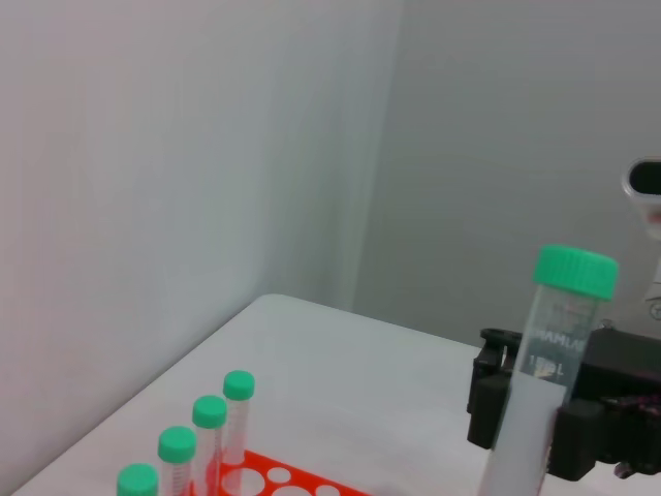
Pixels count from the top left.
* **more distant: pixel (407, 40) or pixel (341, 76):** pixel (407, 40)
* **measured distance pixel (163, 135) to pixel (346, 84) (cm):** 44.2
* **range pixel (341, 76) to pixel (438, 474) (cm):** 57.6
* **pixel (391, 367) → pixel (270, 55) length (cm):** 38.3
* **far object pixel (391, 367) vs pixel (346, 84):** pixel (346, 84)
* **pixel (270, 55) depth from viewpoint (cm):** 71.0
